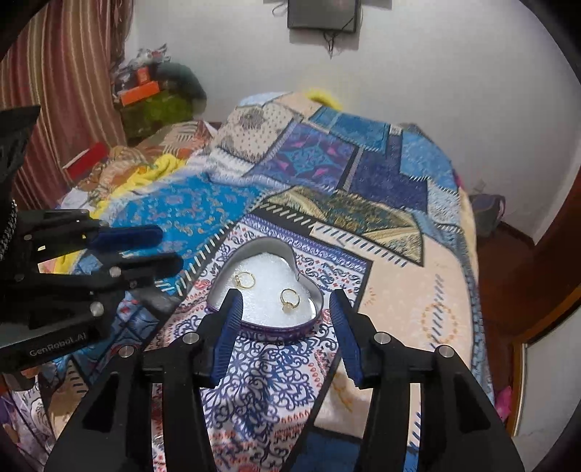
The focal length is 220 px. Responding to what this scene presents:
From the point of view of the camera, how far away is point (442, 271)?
0.255 metres

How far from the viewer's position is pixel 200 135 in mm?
928

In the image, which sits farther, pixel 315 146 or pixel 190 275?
pixel 315 146

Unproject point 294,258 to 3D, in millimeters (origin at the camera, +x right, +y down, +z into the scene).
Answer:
(11, 18, 220)

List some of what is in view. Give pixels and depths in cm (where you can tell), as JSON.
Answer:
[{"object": "purple heart-shaped tin", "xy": [275, 325], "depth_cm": 17.5}, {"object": "dark screen", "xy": [321, 14]}]

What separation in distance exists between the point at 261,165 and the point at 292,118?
22.1 cm

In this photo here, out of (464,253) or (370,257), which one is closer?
(370,257)

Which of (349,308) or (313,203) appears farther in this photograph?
(313,203)

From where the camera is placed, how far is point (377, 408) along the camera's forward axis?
1.80 inches

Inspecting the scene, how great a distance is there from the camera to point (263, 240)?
9.02 inches

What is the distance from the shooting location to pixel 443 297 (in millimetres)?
225

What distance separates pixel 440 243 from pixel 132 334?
1.456 feet

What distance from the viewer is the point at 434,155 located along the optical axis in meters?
0.528

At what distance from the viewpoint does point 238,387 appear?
15.5 centimetres

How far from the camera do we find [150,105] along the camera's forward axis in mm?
1134

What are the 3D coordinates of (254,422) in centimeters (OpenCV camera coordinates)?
(-2.3, 14.2, 13.2)

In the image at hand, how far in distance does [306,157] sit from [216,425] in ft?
1.748

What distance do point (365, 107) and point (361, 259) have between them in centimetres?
126.3
